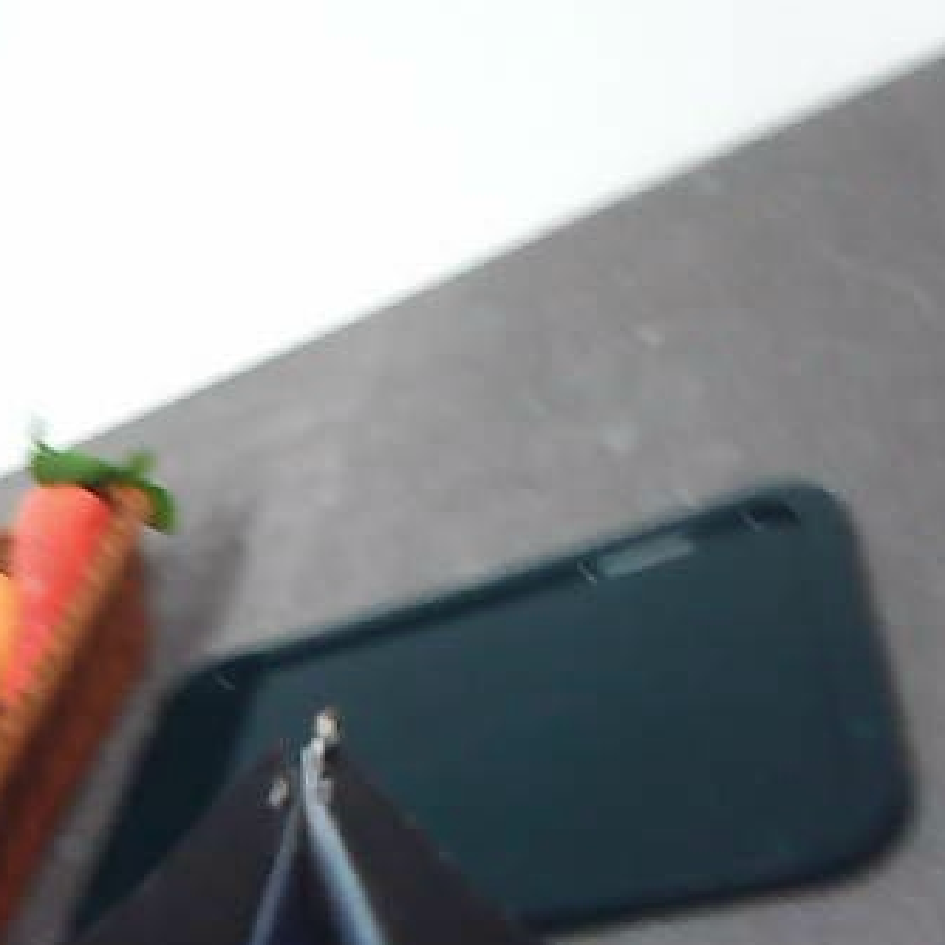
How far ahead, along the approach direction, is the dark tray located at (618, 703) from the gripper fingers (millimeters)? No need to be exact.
229 millimeters.

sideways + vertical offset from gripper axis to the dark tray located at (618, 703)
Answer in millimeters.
Right 97 millimeters; down 118 millimeters.

